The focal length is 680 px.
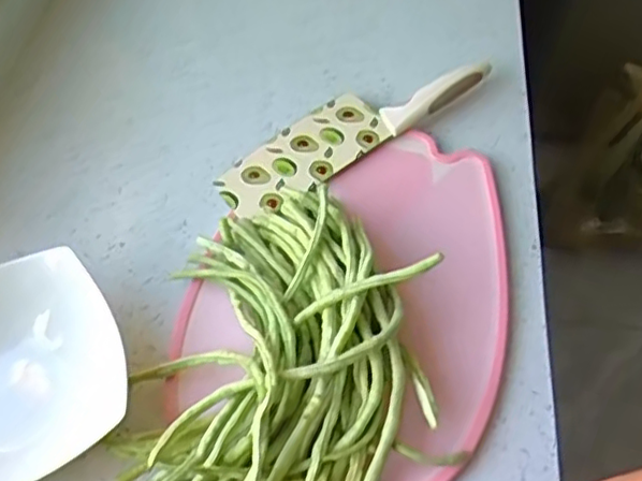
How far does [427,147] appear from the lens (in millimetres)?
612

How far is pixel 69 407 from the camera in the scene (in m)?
0.446

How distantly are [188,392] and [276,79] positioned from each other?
33.7cm

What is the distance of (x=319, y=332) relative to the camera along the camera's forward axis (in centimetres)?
48.3

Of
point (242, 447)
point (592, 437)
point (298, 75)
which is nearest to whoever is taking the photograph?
point (242, 447)

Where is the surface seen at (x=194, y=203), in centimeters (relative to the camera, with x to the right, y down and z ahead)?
(-11.0, -3.2, 59.6)

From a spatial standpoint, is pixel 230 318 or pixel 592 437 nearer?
pixel 230 318

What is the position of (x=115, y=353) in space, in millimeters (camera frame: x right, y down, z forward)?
(-138, 76, 458)

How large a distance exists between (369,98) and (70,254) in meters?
0.337

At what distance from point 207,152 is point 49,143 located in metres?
0.144

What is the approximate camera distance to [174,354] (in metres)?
0.505

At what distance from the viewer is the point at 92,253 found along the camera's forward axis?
0.561m

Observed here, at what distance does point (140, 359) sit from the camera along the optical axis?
513mm

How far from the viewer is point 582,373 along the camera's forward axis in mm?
1434

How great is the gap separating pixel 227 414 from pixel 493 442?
0.189 meters

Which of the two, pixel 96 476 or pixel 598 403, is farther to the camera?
pixel 598 403

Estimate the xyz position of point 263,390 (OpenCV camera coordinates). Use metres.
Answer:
(-0.036, 0.095, 0.434)

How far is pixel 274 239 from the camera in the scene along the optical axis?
1.781ft

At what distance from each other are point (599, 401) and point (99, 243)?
1.211m

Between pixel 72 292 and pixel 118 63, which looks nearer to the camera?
pixel 72 292

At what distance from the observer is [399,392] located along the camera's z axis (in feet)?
1.476

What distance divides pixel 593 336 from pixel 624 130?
1.450 ft

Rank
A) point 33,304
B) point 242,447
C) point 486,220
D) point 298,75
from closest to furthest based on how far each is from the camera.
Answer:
point 242,447 → point 33,304 → point 486,220 → point 298,75
